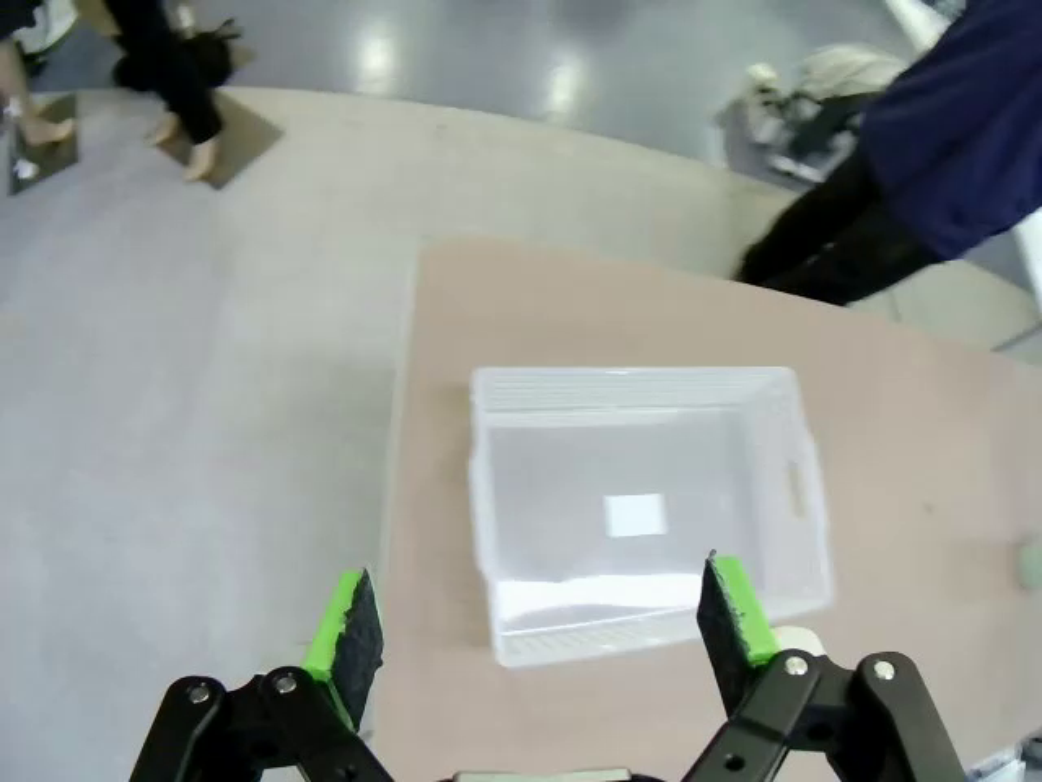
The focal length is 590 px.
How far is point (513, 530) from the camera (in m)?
0.468
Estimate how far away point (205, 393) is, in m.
1.291
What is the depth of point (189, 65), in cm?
113.6
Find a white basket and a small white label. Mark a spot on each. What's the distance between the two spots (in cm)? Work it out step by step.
White basket: pixel (612, 473), depth ≈ 50.1 cm
Small white label: pixel (635, 514), depth ≈ 49.4 cm
Gap across the image ≈ 4.0 cm
Depth gap = 50.1 - 49.4 = 0.7 cm
Straight-line distance = √(gap across the image² + depth gap²) = √(4.0² + 0.7²) = 4.1 cm
